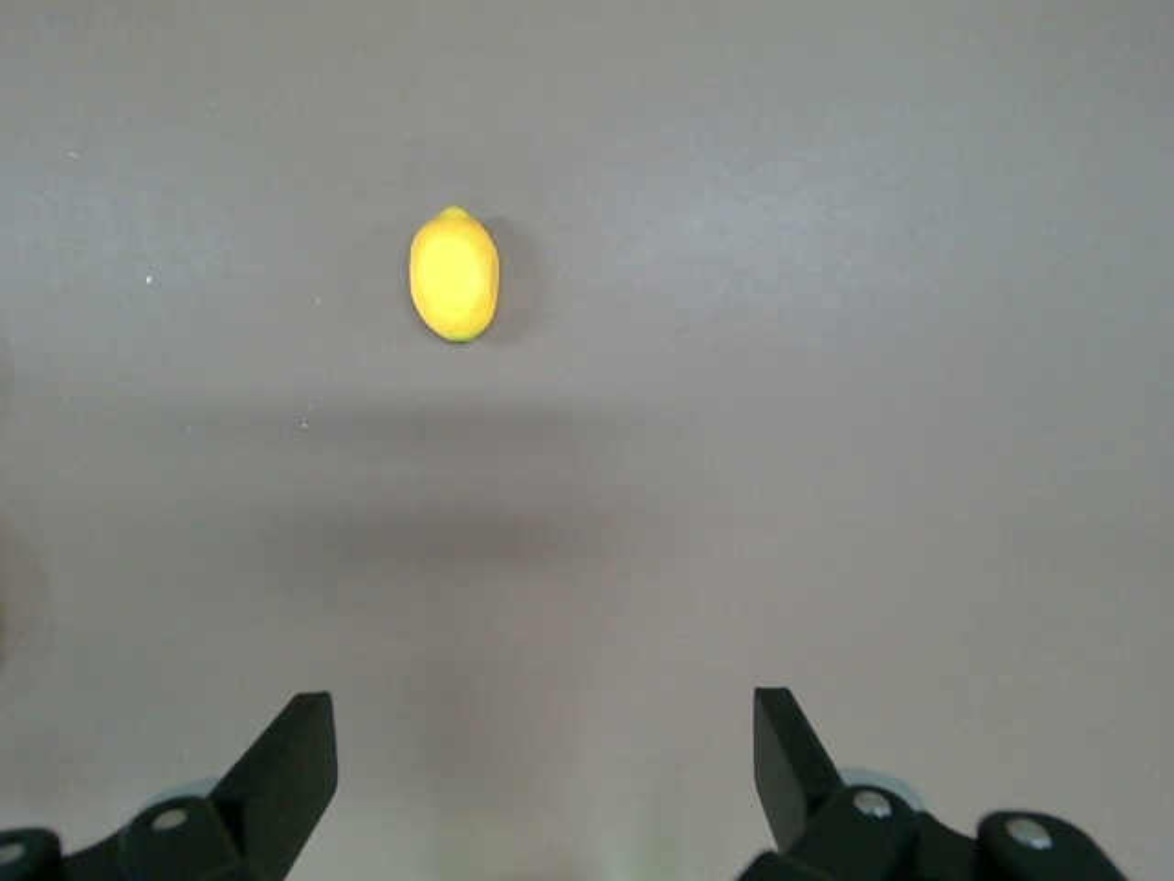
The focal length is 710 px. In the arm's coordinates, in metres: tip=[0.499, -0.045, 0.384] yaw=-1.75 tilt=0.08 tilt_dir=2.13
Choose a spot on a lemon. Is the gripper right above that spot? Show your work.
Lemon: at (454, 252)
Where the gripper would land: (602, 435)
Error right in the image ≈ -0.094 m
Error up in the image ≈ 0.132 m
Image right, in the arm's axes = (cos(yaw), sin(yaw)) = (cos(-1.75), sin(-1.75)) = (-0.178, -0.984)
Image up, in the arm's axes = (-sin(yaw), cos(yaw)) = (0.984, -0.178)
Move = error right * image right + error up * image up = -0.094 * (-0.178, -0.984) + 0.132 * (0.984, -0.178) = (0.147, 0.069) m
Target = tip + move = (0.499, -0.045) + (0.147, 0.069) = (0.646, 0.024) m
Length of the move = sqrt(0.147^2 + 0.069^2) = 0.162 m
Lined up (within 0.02 m)? 0.162 >= 0.02, so no
